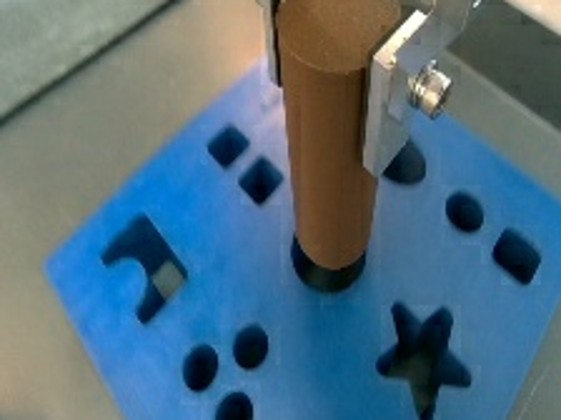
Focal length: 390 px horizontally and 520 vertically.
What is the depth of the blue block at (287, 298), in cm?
20.9
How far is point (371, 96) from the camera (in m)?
0.113
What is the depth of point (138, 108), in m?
0.347
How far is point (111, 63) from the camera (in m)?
0.374
